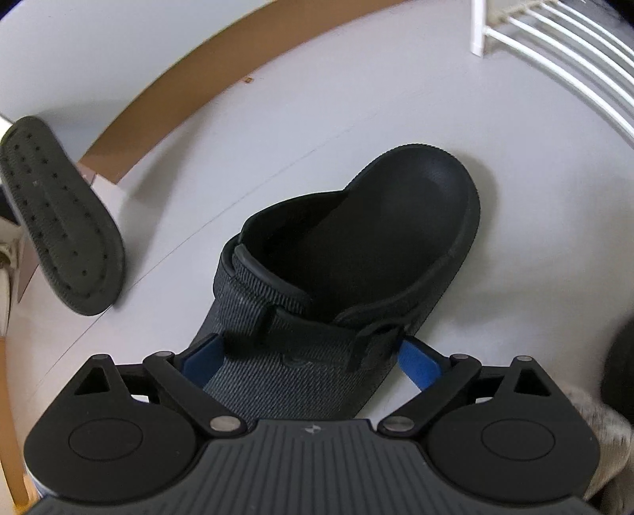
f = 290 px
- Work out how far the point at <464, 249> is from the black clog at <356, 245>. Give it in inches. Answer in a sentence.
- I'd say 2.7 inches.
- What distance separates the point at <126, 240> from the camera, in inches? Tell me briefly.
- 13.9 inches, roughly.
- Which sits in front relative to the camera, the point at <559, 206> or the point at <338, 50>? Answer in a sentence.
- Pretty sure it's the point at <559, 206>.
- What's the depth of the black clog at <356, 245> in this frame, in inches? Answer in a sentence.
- I'd say 7.1 inches.
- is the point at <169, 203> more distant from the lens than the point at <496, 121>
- Yes.
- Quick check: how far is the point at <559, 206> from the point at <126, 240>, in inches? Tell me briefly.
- 19.8 inches or so.
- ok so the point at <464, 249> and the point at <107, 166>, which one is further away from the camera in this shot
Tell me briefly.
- Farther: the point at <107, 166>
